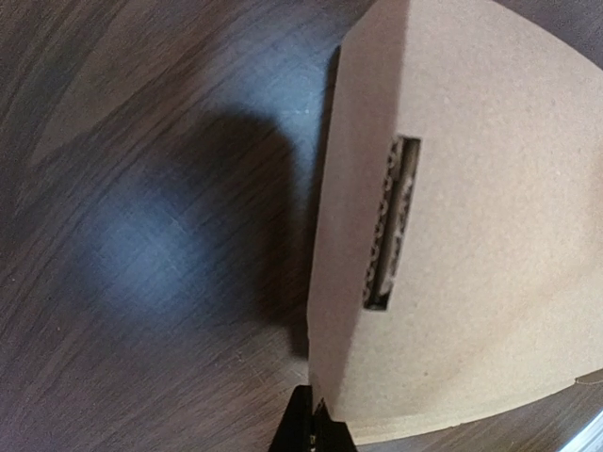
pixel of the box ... (490, 235)
